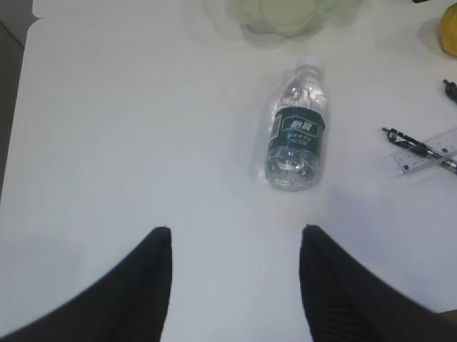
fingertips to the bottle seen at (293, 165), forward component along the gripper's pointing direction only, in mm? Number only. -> 254
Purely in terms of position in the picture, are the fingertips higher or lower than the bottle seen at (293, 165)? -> lower
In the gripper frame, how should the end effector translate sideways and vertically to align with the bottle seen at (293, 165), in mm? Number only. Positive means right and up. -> [66, -71]
